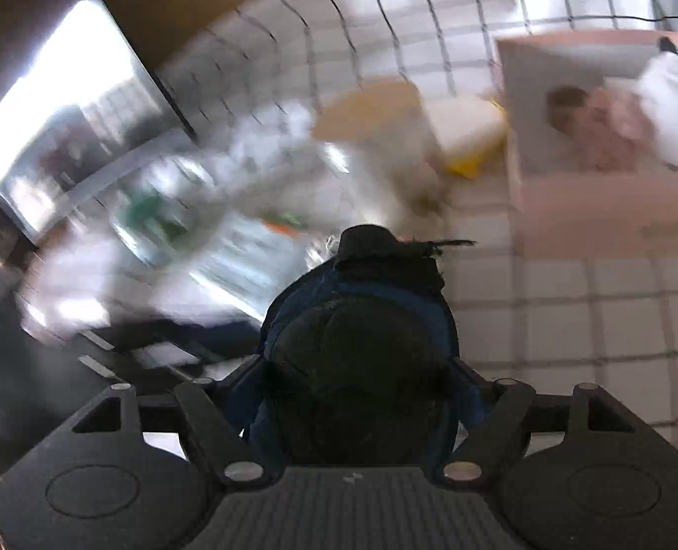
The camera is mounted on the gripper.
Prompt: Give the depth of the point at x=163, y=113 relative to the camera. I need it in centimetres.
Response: 34.2 centimetres

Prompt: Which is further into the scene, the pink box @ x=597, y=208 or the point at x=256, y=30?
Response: The point at x=256, y=30

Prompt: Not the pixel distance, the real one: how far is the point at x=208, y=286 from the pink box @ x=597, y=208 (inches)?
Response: 13.4 inches

